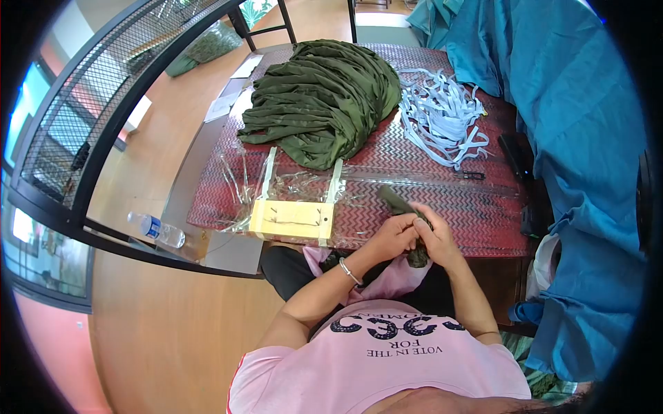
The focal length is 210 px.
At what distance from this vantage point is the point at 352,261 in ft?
1.200

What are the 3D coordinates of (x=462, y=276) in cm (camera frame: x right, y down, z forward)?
(24.3, 13.4, 31.4)

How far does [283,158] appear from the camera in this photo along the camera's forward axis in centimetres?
57.6

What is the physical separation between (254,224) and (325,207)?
17.9 cm

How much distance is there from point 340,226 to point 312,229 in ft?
0.205

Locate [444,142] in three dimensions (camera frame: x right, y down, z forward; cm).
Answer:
(31.2, -16.2, 49.5)

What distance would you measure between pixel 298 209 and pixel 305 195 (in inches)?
1.84

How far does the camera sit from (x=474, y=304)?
0.977 feet

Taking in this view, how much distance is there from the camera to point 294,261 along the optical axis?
22.56 inches

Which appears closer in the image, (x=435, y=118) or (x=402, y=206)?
(x=402, y=206)

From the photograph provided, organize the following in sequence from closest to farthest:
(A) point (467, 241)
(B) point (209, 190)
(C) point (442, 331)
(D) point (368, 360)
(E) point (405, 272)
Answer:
(D) point (368, 360) < (C) point (442, 331) < (A) point (467, 241) < (E) point (405, 272) < (B) point (209, 190)

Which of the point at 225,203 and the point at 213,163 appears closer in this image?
the point at 225,203

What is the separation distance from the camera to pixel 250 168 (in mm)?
582

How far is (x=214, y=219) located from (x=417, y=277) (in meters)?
0.580

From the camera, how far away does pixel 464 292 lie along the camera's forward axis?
31.0 centimetres

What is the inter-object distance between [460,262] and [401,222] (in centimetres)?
13.7

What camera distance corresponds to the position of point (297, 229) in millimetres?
478

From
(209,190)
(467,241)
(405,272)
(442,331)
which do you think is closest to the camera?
(442,331)

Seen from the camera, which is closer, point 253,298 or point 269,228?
point 269,228

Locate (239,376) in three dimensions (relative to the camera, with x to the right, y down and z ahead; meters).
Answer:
(-0.112, 0.220, 0.184)

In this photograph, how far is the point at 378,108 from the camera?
49.5cm

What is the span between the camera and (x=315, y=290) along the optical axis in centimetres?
36.5

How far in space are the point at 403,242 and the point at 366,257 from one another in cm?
7.1
